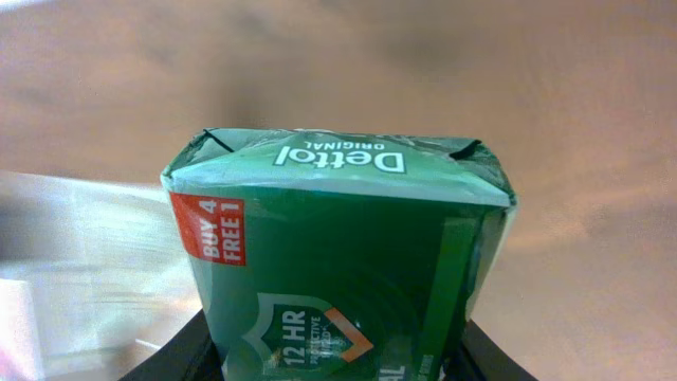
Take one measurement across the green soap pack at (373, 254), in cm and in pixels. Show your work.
True size ~ 4.8 cm
Endpoints: (188, 254), (495, 254)
Size in the image = 495 - 188 = 307 px
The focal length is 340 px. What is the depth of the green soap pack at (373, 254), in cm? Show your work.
Depth = focal length * true size / size in the image = 340 * 4.8 / 307 = 5.3 cm
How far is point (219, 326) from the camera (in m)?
0.061
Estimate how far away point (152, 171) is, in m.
0.339
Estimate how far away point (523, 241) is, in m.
0.331
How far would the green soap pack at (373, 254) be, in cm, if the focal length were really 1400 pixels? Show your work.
Depth = focal length * true size / size in the image = 1400 * 4.8 / 307 = 21.9 cm
